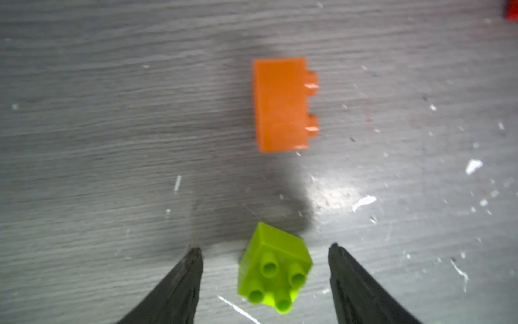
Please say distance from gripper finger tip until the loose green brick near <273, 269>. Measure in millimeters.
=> 17
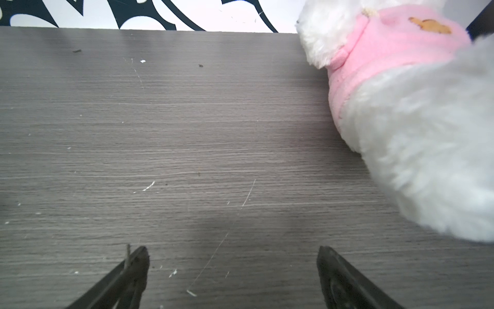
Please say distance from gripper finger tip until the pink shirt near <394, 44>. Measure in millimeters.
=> 172
